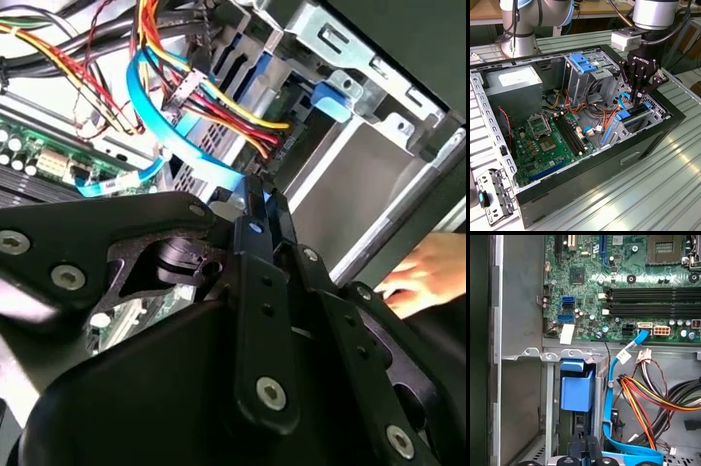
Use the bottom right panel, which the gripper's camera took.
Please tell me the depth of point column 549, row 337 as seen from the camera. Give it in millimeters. 324 millimeters
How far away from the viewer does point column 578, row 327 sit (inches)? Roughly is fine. 12 inches
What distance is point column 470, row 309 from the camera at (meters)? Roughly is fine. 0.17 meters
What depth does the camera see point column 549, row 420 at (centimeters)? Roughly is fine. 18 centimeters
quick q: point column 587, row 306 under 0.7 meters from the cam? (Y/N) Y
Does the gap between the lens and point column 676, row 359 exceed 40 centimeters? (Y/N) N
